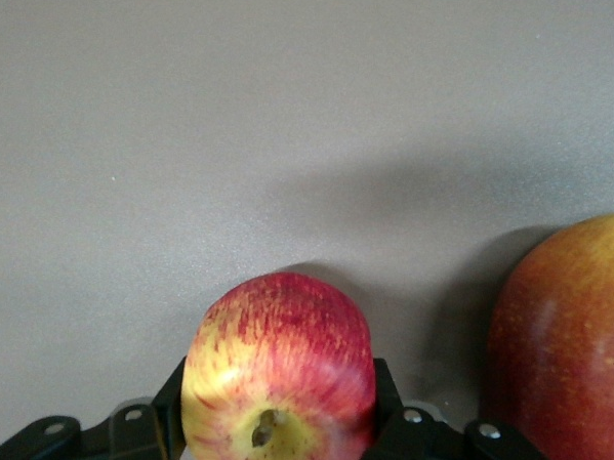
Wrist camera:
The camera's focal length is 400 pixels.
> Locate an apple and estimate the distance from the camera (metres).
<278, 383>, 0.11 m
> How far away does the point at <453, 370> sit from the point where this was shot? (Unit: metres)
0.17 m
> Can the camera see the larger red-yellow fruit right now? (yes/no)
yes
